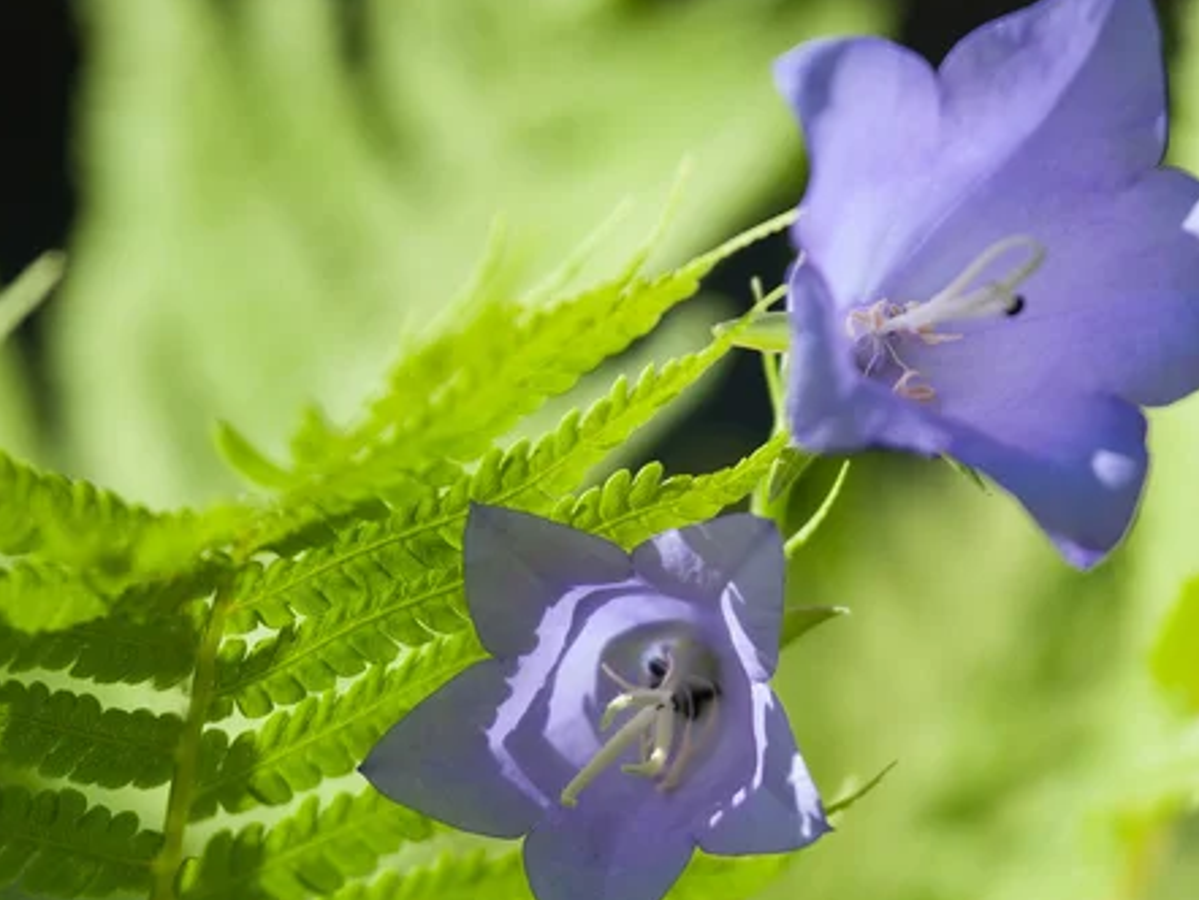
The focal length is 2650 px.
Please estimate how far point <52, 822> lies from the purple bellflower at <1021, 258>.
It comes to 3.6 inches.
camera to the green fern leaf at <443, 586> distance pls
Depth: 8.1 inches.
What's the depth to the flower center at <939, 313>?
Its depth is about 8.5 inches.
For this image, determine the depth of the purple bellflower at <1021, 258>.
Approximately 8.8 inches.
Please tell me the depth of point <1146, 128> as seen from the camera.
Maybe 8.3 inches.
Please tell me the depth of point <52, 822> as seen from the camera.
Estimated at 8.2 inches.
